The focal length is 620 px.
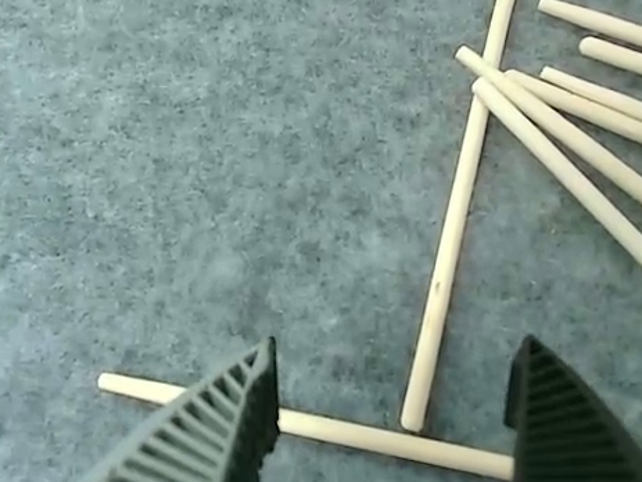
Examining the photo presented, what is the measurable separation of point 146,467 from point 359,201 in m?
0.111

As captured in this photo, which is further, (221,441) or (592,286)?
(592,286)

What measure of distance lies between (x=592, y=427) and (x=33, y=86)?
19.5 centimetres

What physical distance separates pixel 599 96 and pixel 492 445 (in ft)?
0.350

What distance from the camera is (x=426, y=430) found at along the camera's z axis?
165mm

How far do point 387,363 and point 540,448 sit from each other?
8.5 centimetres

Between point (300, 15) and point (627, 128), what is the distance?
0.355 ft

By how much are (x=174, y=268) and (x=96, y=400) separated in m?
0.042

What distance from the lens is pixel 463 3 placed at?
20.4 cm

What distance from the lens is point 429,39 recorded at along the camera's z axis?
0.201 m

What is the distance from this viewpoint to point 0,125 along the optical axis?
0.676 ft

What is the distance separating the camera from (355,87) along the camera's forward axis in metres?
0.198

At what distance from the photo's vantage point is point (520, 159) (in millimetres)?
185

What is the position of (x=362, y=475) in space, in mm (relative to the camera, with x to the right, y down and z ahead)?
(11, 62, 164)

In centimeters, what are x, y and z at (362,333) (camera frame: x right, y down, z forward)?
(1.2, 2.6, 17.4)

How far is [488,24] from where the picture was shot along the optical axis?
201 millimetres

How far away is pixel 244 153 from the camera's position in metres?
0.195

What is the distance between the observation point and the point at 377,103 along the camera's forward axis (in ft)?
0.641

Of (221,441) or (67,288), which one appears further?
(67,288)

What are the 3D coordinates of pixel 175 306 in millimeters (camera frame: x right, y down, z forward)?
(-42, 19, 182)

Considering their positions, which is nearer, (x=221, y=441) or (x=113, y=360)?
(x=221, y=441)
